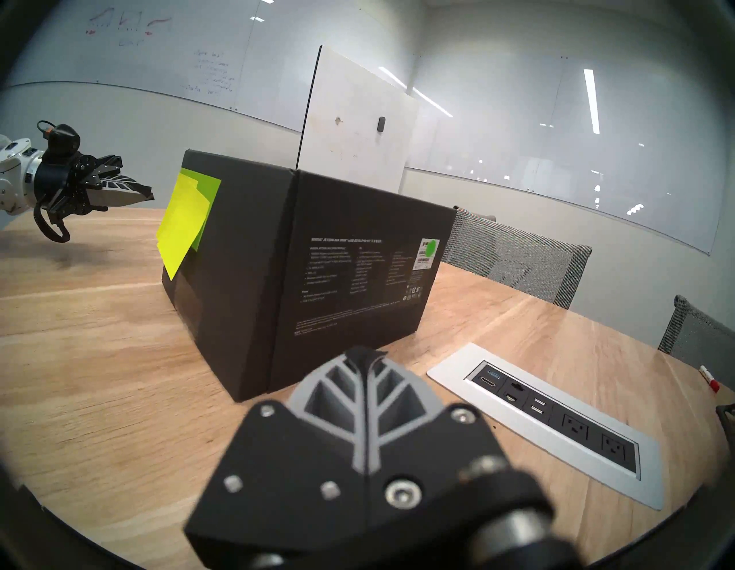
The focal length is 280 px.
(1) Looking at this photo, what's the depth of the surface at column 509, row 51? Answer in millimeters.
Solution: The camera is 2126 millimeters from the surface at column 509, row 51.
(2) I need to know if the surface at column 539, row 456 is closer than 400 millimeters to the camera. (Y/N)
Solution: Y
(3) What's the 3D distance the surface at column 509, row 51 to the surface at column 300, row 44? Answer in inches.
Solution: My estimate is 72.1 inches.
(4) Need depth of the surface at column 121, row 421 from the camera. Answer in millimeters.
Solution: 136 millimeters or so.
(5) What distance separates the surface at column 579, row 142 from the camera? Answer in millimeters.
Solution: Roughly 1874 millimeters from the viewpoint.
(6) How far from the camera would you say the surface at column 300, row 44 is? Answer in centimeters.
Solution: Estimated at 186.3 centimeters.
